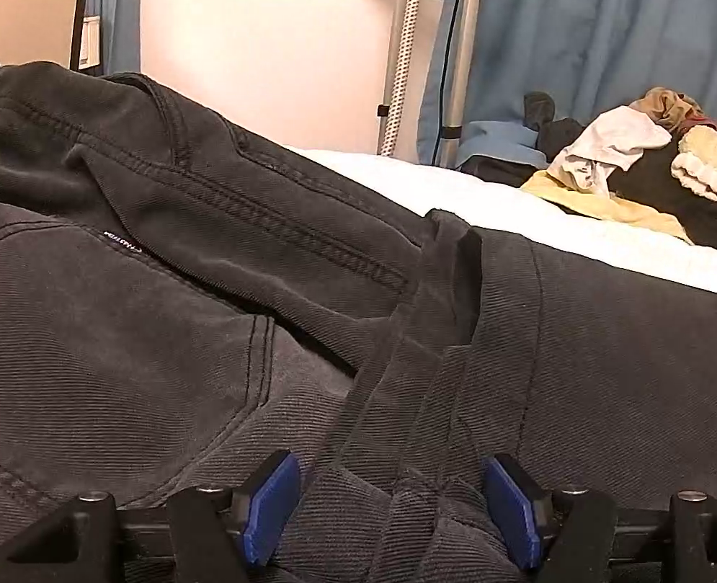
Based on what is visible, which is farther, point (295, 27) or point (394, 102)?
point (295, 27)

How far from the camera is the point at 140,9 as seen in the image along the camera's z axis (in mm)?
1401

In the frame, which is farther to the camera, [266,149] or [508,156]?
[508,156]

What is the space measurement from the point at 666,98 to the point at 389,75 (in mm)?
640

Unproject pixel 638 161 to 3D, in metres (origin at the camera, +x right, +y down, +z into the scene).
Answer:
(0.537, -0.263, 0.927)

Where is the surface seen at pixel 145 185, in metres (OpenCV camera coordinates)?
(-0.106, -0.053, 0.250)

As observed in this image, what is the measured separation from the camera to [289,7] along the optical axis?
1.33m

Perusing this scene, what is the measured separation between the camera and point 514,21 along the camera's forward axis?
3.831ft

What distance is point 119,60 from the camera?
141.3cm

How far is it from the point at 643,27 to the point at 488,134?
20.18 inches

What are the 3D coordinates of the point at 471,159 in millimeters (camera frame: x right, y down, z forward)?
(233, -279, 1094)

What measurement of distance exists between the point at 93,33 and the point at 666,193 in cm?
150.5

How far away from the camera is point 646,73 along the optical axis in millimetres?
1149

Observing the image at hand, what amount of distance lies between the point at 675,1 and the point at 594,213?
71.8 cm

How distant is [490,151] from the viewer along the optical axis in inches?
44.29

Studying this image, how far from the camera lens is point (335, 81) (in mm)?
1396

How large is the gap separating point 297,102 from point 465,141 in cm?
53.7

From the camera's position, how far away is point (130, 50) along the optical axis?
142.3cm

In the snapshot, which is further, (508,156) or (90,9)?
(90,9)

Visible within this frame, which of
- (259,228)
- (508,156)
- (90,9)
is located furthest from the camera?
(90,9)

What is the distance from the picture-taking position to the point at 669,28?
1.08 m

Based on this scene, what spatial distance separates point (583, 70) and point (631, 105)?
0.18 metres

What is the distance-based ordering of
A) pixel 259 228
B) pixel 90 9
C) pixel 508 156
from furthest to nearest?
pixel 90 9
pixel 508 156
pixel 259 228
